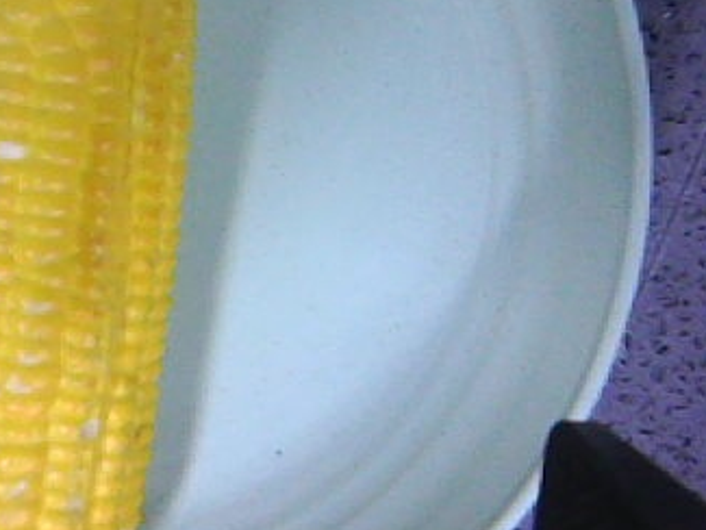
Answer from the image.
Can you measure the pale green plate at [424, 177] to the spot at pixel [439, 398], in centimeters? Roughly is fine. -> 4
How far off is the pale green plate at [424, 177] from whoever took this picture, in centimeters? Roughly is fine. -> 20
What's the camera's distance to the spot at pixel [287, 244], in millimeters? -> 204
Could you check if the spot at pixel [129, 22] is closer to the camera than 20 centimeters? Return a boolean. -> True
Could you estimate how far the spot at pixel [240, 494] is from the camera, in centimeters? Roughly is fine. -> 21
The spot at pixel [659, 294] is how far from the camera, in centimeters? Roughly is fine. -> 22
